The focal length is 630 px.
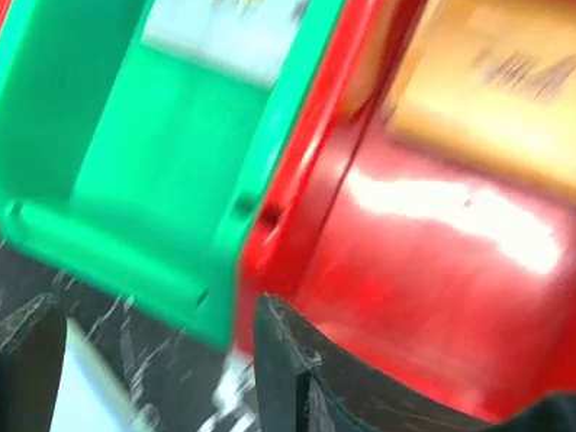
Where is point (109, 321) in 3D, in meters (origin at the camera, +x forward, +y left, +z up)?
(0.293, 0.086, -0.051)

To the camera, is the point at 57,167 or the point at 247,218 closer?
the point at 247,218

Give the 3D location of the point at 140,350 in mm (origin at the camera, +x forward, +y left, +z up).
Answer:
(289, 70, -63)

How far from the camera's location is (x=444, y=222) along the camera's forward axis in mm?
264

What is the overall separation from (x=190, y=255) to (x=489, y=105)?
0.440 feet

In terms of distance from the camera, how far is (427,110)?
251 millimetres

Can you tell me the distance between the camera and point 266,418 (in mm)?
125

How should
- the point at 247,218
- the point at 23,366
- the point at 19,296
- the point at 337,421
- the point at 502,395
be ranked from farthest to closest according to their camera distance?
the point at 19,296 → the point at 502,395 → the point at 247,218 → the point at 23,366 → the point at 337,421

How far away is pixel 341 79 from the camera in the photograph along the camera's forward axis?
201mm

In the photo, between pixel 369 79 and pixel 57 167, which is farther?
pixel 57 167

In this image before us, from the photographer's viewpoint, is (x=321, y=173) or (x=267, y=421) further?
(x=321, y=173)

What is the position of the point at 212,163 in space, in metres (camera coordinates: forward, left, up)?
(0.286, 0.035, 0.024)

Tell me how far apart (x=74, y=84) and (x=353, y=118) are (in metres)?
0.125

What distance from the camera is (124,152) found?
294 mm

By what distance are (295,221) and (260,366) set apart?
0.288 ft

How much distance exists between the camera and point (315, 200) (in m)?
0.230

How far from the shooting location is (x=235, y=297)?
0.221 m

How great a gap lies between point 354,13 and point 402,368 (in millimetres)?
135

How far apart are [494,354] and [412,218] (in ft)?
0.201

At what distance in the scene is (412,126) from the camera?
0.837ft

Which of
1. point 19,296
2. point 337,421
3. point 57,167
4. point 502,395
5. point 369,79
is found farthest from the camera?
point 19,296

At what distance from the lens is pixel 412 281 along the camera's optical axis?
26.5 cm

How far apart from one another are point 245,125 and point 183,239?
5.9 centimetres
